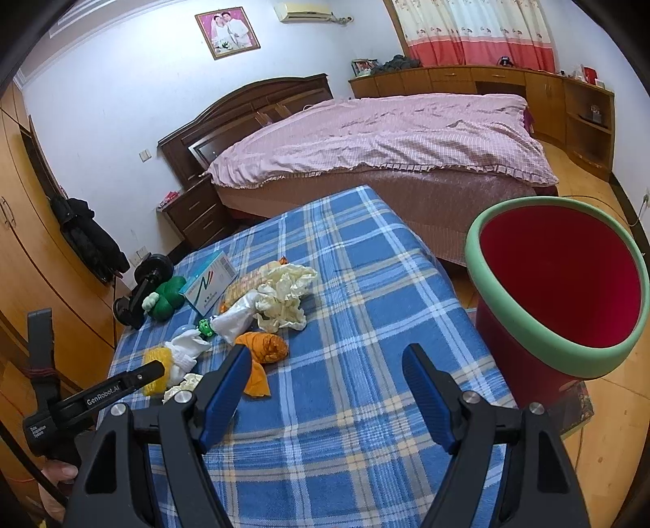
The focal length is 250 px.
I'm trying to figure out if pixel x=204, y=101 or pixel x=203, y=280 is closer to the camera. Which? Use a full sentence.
Of pixel x=204, y=101 and pixel x=203, y=280, nearest the camera position is pixel x=203, y=280.
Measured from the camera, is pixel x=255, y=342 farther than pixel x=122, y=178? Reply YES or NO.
NO
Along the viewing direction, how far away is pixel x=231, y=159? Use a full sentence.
The estimated depth of pixel x=231, y=159 from the camera is 5.1 feet.
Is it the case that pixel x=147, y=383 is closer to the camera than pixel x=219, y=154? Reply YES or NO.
YES
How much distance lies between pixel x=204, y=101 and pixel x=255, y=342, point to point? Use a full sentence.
The direct distance between pixel x=204, y=101 and pixel x=255, y=342 works out to 7.7 feet.
